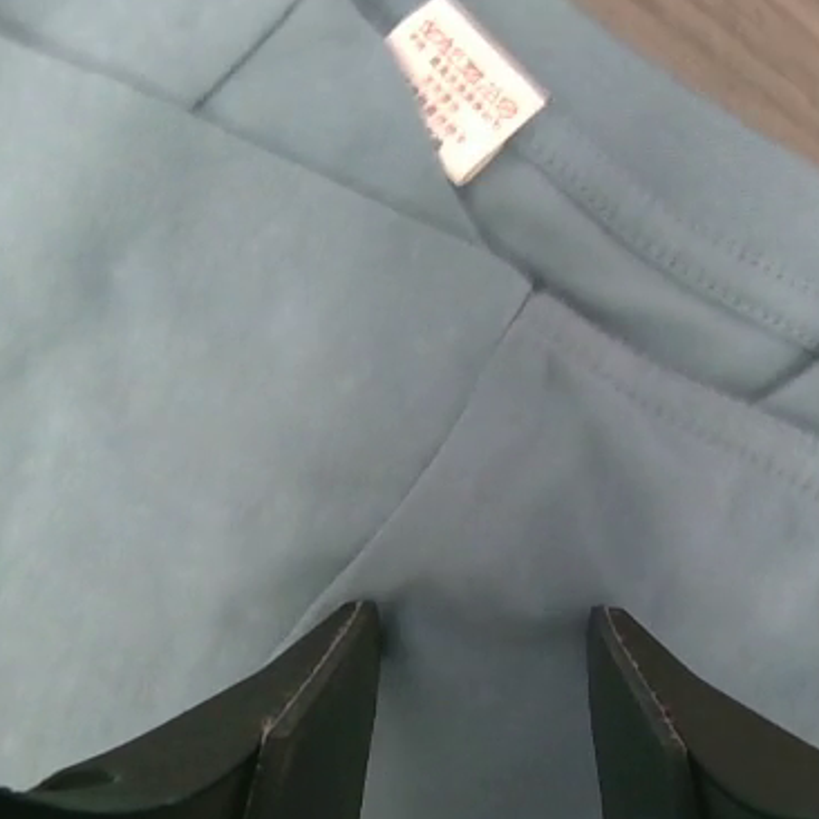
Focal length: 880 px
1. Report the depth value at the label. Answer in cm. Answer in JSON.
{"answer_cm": 14.6}
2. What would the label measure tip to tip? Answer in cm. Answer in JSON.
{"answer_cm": 2.6}
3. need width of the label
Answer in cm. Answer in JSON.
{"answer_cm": 1.8}
